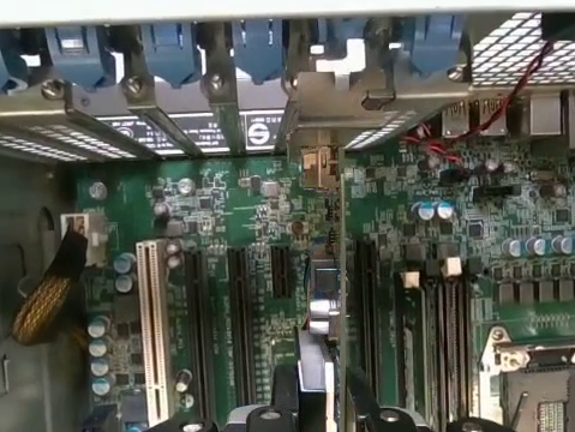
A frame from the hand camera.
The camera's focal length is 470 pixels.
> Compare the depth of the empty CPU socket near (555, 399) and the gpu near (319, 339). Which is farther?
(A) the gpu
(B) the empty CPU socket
B
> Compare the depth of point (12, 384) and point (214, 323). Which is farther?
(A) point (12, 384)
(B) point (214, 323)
B
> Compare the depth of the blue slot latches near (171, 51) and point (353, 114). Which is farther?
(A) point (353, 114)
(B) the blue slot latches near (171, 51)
A
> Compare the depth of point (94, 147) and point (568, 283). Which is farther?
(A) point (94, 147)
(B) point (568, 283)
B
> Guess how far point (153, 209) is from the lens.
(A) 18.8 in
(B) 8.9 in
B
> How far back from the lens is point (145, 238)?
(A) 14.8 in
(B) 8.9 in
B
